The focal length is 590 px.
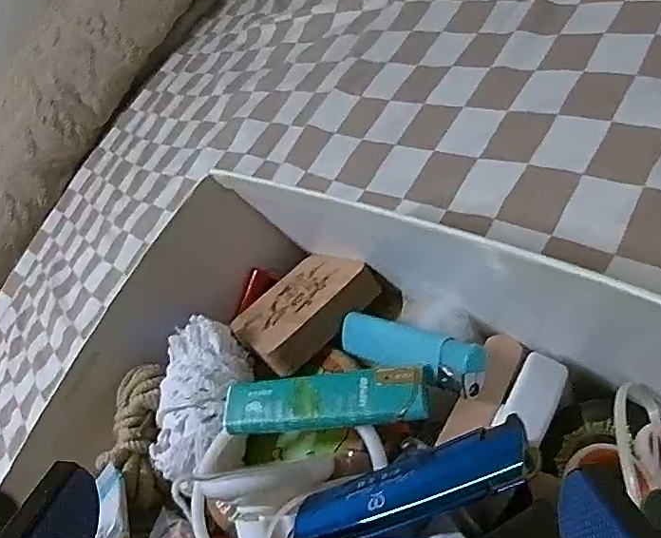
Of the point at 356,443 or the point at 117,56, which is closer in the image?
the point at 356,443

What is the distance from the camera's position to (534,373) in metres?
0.175

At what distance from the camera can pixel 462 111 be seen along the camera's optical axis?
14.69 inches

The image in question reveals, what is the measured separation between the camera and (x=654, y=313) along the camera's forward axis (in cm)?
11.5

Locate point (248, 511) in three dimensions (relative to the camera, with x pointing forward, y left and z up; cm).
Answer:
(19.7, 3.0, -8.7)

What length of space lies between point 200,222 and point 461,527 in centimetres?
21.2

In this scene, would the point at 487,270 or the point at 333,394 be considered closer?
the point at 487,270

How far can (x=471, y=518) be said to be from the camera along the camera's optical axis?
0.151m

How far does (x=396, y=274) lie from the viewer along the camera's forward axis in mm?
246

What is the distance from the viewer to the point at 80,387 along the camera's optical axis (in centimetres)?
29.1

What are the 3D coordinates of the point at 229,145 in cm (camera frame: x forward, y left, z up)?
(57.1, 10.0, 12.3)

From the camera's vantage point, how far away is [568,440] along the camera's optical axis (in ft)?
0.580

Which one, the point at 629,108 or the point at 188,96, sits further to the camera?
the point at 188,96

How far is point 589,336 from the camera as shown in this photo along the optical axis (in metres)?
0.156

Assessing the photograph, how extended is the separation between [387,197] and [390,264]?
0.474 feet

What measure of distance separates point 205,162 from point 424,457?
0.480 metres

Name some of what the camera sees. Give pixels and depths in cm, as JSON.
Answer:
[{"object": "full box", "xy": [657, 305], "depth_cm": 11.2}]

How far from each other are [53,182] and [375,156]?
0.653 meters
